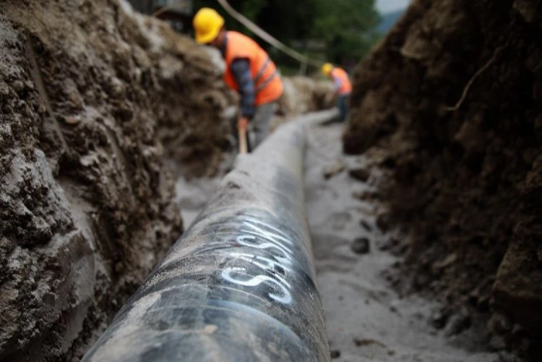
(1) Measured side to side, is the yellow hard hat at (207, 24) larger than 0.53 ft? Reply YES or NO.
Solution: YES
(2) What's the camera depth reading for the distant worker at (243, 72) (feet)?
Solution: around 10.7 ft
(3) Give the 3D distance separating the distant worker at (243, 72) and the orange safety vest at (256, 67). (Unit: feet)
Solution: around 0.6 ft
